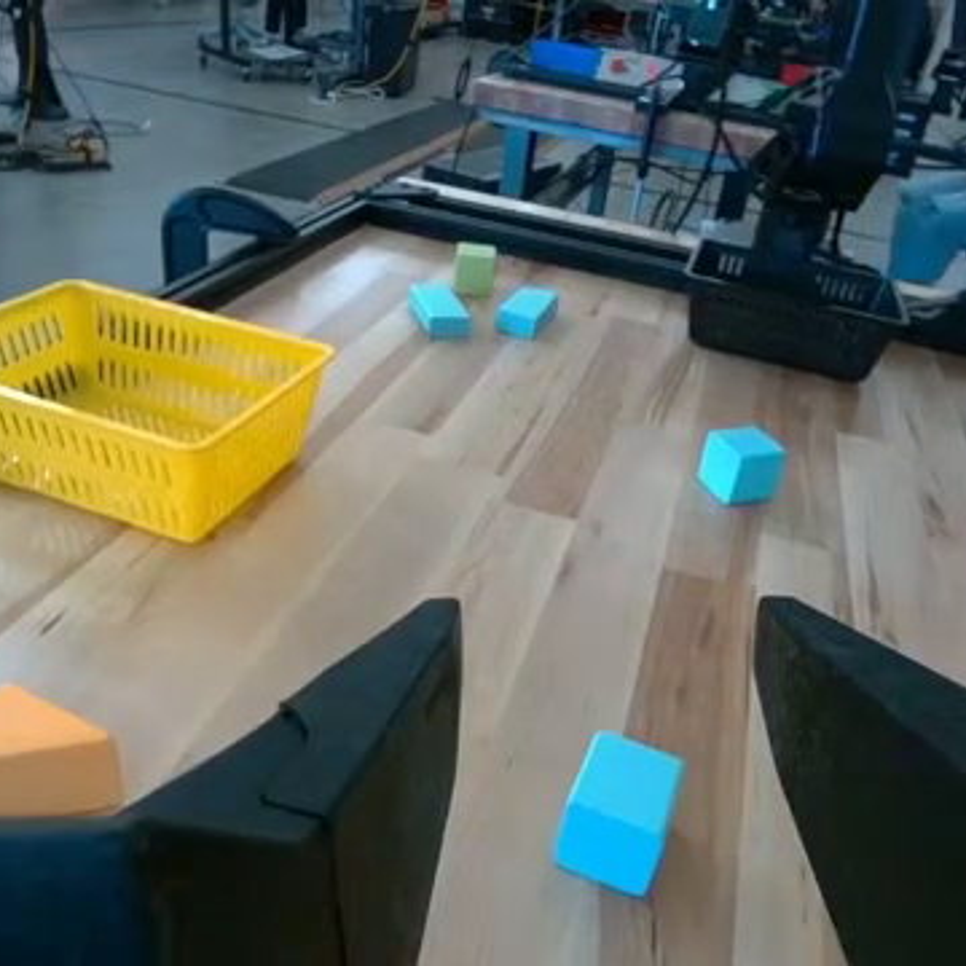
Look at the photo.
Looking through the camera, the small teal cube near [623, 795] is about 255 mm away.
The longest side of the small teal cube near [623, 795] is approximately 42 mm.
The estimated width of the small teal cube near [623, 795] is 29 mm.
